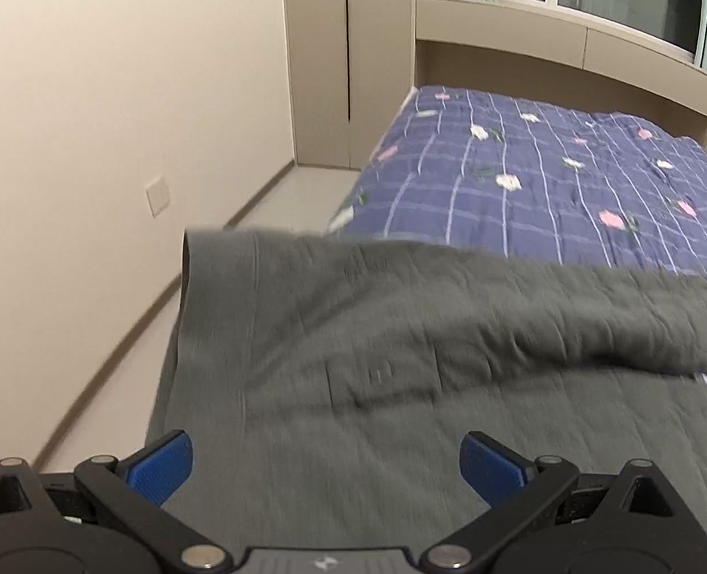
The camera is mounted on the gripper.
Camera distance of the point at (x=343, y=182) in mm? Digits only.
1813
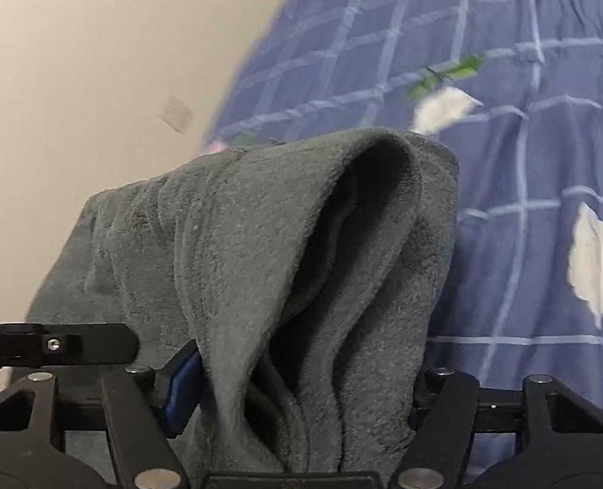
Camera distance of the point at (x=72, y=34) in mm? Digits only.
984
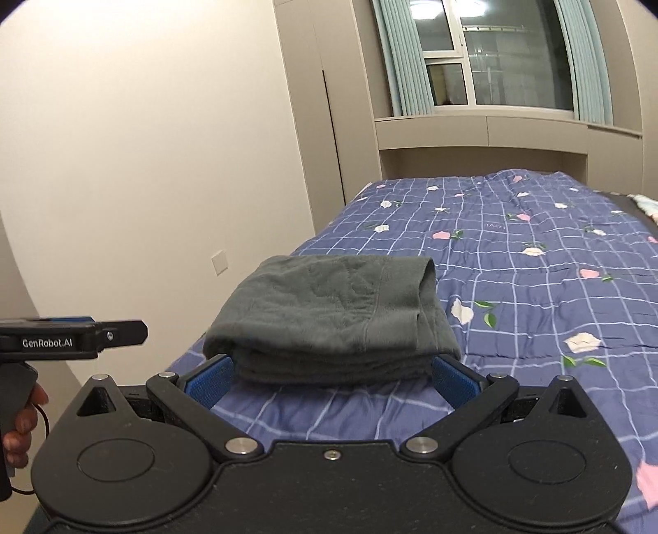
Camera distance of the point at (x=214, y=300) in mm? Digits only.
1380
